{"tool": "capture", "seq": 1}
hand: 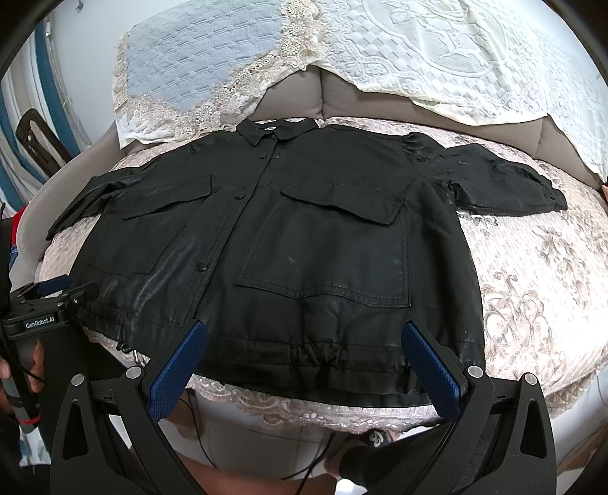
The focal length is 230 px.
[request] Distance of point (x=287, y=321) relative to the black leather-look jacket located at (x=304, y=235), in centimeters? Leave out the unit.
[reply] 9.8
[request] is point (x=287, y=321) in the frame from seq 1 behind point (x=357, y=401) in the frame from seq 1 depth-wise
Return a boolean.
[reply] true
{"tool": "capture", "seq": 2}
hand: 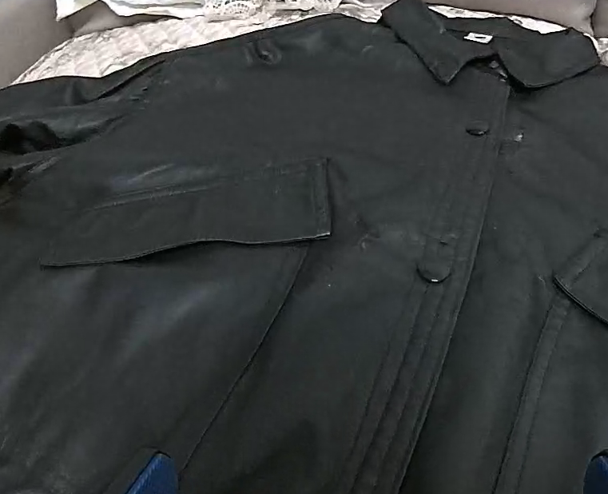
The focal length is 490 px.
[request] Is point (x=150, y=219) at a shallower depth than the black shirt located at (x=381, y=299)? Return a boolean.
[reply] false
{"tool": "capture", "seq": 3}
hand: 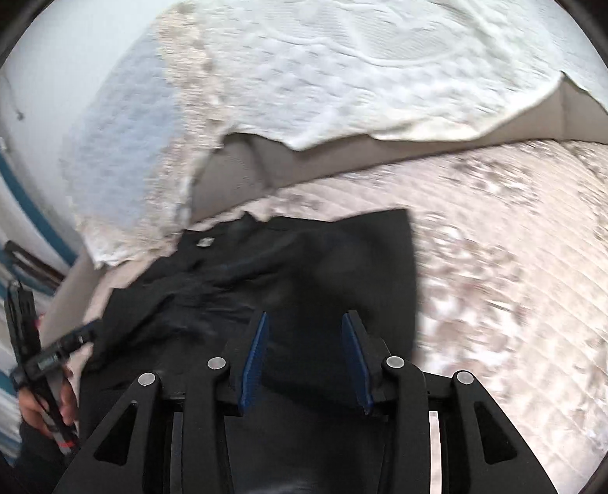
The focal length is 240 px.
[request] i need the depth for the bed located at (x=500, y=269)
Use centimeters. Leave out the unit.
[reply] 18.0
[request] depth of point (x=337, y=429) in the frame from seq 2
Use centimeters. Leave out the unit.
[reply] 16.4
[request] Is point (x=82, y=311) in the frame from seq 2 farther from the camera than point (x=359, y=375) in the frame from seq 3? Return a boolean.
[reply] true
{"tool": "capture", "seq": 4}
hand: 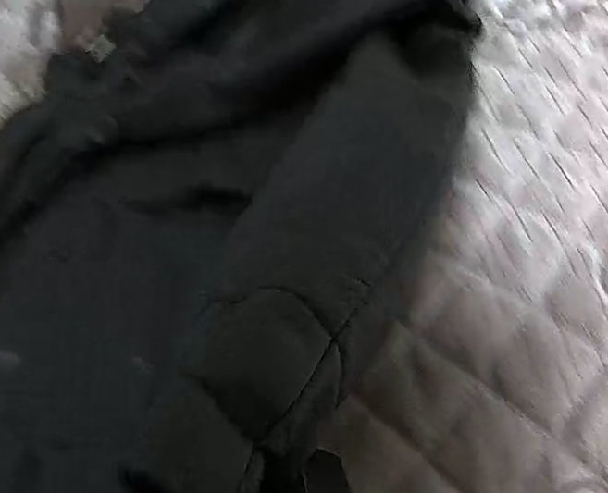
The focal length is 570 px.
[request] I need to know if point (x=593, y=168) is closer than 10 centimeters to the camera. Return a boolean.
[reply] false
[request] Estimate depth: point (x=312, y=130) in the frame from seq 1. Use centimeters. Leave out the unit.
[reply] 46.4
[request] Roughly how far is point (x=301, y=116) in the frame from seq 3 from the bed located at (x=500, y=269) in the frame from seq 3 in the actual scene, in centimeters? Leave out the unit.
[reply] 34.8
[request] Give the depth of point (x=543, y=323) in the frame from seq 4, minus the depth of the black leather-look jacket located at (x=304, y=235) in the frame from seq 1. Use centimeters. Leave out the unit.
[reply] -7.9
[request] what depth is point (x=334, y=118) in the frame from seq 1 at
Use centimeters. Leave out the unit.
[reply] 54.1
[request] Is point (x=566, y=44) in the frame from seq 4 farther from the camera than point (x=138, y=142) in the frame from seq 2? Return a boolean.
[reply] false
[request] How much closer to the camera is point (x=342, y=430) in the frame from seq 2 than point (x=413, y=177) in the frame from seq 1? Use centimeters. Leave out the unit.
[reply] 12.5
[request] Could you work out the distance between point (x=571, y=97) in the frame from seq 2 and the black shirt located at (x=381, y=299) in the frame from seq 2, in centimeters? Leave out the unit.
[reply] 23.2
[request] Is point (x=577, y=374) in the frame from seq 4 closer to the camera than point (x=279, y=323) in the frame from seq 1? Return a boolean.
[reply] true
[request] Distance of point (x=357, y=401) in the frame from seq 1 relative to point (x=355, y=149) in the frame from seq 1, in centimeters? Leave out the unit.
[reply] 38.2
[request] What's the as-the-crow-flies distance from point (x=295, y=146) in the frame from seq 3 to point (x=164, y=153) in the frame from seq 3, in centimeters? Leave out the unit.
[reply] 26.9
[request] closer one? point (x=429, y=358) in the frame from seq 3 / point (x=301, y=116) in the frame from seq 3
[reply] point (x=429, y=358) in the frame from seq 3
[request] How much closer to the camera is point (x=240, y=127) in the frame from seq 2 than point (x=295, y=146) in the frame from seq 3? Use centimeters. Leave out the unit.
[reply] 5.4
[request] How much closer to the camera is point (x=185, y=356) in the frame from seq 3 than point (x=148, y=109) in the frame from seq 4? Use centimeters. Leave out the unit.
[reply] 12.4
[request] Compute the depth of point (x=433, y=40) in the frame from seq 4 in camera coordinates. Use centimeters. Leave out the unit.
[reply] 23.8
